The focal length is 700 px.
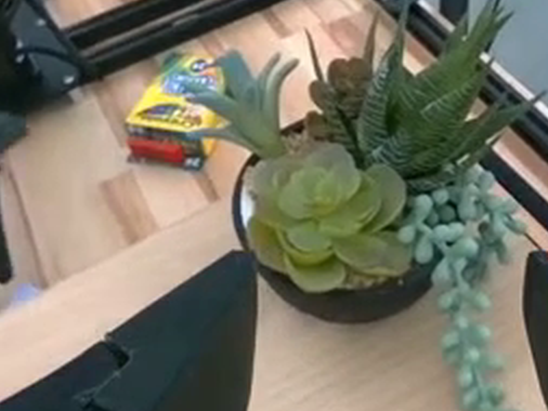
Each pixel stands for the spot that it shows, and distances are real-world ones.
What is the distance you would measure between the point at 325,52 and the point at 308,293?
442 mm

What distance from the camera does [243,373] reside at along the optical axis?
0.097 m

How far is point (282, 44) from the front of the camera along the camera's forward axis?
703 millimetres

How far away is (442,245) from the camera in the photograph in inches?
11.36

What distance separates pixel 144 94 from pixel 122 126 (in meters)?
0.044

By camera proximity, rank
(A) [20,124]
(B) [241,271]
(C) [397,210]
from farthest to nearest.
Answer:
1. (A) [20,124]
2. (C) [397,210]
3. (B) [241,271]

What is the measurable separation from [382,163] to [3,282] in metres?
0.326

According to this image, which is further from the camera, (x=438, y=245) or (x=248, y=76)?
(x=248, y=76)

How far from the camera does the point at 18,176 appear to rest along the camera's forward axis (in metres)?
0.648

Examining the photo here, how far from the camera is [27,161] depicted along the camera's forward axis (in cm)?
65.8

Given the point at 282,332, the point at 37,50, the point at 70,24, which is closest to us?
the point at 282,332

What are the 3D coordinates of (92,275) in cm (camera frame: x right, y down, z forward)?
(-9.6, 3.7, 38.6)

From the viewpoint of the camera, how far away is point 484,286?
1.108 feet

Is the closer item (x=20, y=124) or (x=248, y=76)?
(x=248, y=76)

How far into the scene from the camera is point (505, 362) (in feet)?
1.035

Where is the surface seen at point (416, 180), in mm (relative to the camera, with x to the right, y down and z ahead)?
(61, -11, 293)

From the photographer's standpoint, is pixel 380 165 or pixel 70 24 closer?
pixel 380 165

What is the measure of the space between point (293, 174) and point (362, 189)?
0.030m

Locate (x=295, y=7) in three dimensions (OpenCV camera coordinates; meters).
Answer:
(0.024, -0.211, 0.736)

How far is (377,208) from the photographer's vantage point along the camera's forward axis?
0.287 m

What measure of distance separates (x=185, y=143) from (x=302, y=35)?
0.603ft

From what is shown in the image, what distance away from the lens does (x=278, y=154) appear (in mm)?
322

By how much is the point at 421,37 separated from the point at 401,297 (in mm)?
430
